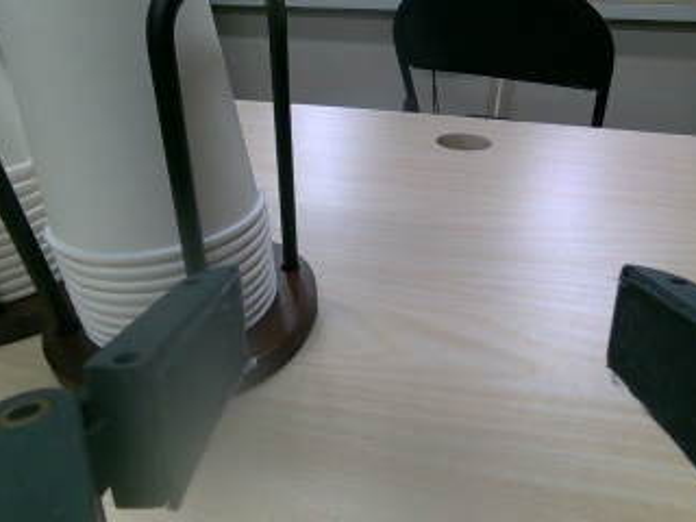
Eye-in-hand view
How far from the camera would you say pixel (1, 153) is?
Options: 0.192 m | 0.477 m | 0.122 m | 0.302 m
0.192 m

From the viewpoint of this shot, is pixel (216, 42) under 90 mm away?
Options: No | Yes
No

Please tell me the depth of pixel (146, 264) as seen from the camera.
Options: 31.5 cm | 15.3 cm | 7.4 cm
15.3 cm

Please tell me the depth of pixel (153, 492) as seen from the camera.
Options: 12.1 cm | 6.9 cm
6.9 cm

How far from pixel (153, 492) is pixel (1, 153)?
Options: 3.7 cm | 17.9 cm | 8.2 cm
17.9 cm

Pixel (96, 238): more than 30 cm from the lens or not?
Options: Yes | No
No

